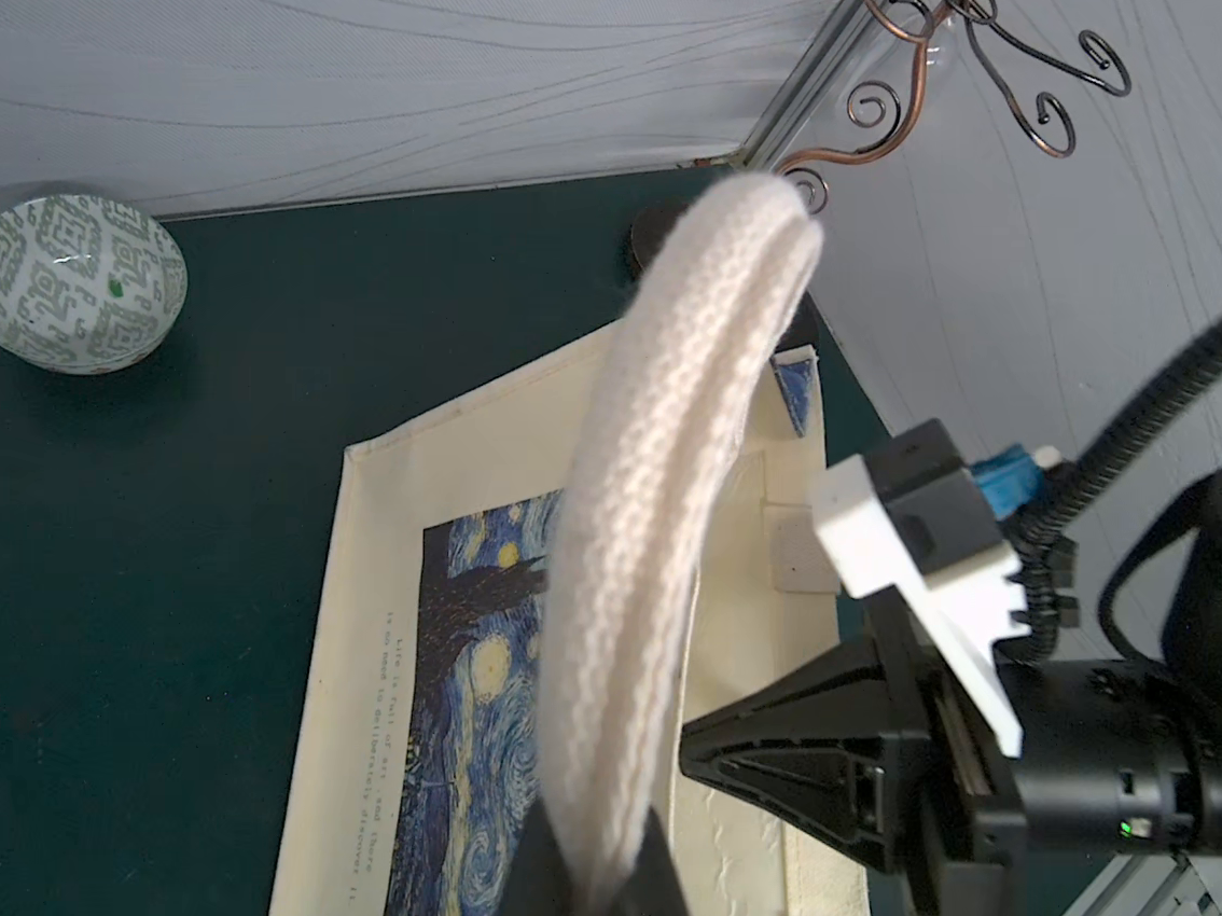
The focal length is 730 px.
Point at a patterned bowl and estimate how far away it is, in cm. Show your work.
Location: (71, 281)
Edge pixels: (30, 364), (112, 199)
Apparent size = sqrt((112 - 30)**2 + (364 - 199)**2) = 184 px
Physical size ~ 11.7 cm
Depth = focal length * physical size / apparent size = 730 * 11.7 / 184 = 46.4 cm
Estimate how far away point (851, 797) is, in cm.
22.3
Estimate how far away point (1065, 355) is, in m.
0.638
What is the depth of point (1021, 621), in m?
0.195
